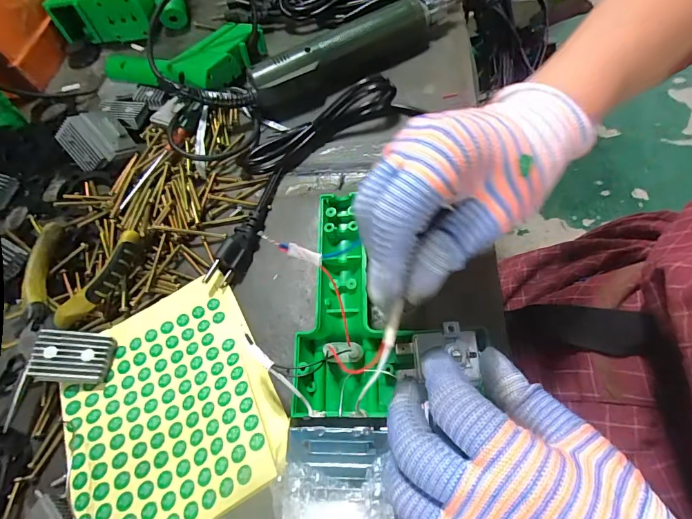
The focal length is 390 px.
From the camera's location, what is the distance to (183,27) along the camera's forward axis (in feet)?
1.569

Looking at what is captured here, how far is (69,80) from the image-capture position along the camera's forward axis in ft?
1.523

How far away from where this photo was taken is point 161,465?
0.766 ft

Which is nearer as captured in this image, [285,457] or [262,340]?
[285,457]

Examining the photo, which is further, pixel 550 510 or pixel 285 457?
pixel 285 457

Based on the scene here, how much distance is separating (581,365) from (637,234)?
146 mm

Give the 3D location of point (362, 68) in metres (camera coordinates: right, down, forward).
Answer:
(0.017, -0.193, 0.392)

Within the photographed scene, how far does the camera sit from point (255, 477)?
210 mm

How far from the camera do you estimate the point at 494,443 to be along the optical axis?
0.513 ft

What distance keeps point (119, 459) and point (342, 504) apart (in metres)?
0.142

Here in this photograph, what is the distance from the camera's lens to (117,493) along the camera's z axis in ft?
0.748

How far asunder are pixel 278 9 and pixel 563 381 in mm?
470

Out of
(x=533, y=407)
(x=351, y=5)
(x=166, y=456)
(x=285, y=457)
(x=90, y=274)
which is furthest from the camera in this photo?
(x=351, y=5)

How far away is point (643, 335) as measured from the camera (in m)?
0.253

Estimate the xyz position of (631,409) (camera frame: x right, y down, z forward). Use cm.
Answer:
(18.8, 9.9, 25.6)

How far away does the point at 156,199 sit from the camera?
338mm

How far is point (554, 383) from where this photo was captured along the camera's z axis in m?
0.298

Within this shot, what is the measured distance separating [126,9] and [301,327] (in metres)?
0.442

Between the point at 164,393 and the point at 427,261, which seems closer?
the point at 427,261

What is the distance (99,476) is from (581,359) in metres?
0.328

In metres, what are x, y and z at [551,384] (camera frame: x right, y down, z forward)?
(0.158, 0.096, 0.300)

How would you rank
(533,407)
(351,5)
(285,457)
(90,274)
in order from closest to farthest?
(533,407) → (285,457) → (90,274) → (351,5)

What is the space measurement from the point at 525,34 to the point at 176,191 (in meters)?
1.396
